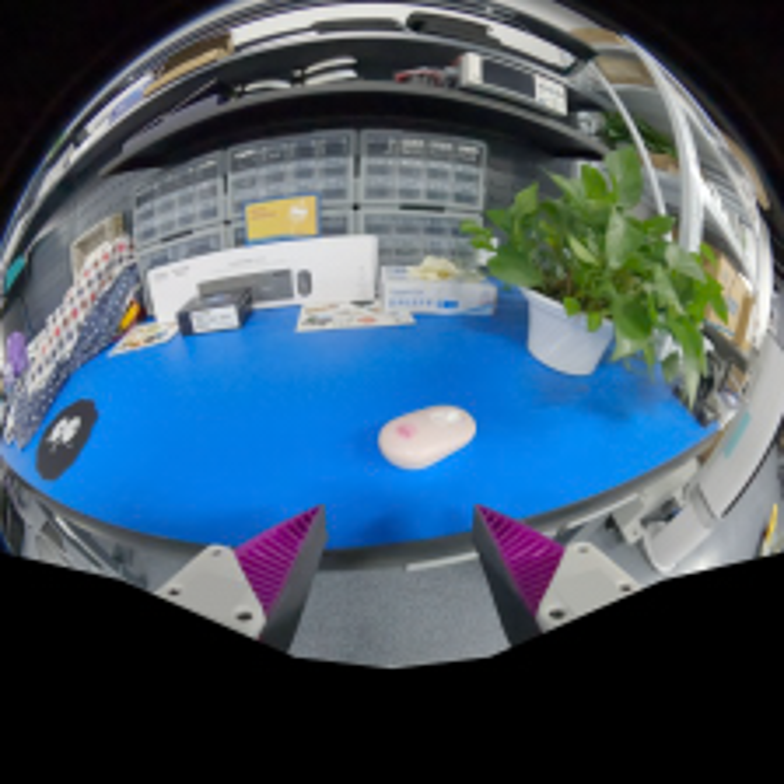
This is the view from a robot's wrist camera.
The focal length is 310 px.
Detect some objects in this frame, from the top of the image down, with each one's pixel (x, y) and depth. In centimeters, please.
yellow box: [295, 215]; 49.6 cm
white electronic device: [278, 274]; 56.1 cm
white tissue box: [400, 292]; 54.6 cm
small black box: [222, 309]; 49.1 cm
paper card: [351, 313]; 57.1 cm
paper card: [138, 337]; 51.7 cm
white computer mouse: [418, 439]; 26.3 cm

